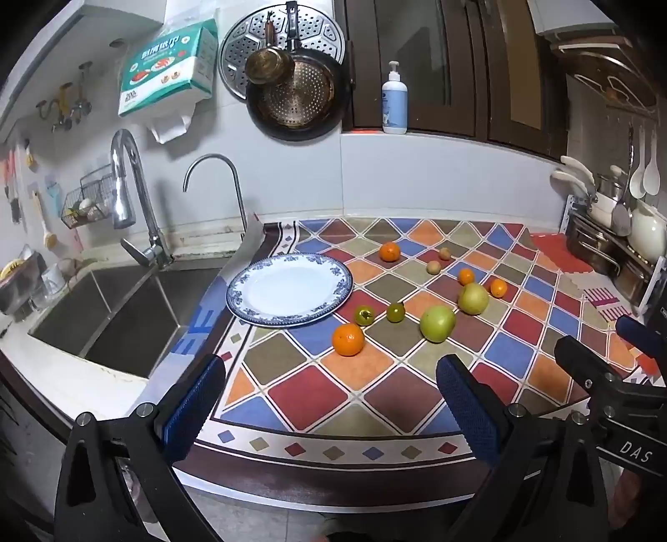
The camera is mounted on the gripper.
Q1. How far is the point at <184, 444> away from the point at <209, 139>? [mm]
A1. 656 millimetres.

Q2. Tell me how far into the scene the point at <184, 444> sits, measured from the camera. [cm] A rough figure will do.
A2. 6 centimetres.

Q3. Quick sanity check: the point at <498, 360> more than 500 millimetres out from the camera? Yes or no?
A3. No.

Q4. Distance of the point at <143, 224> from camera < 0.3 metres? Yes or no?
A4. No.

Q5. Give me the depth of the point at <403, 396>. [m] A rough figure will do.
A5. 0.26 metres.

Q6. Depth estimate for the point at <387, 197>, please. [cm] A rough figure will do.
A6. 59 centimetres.

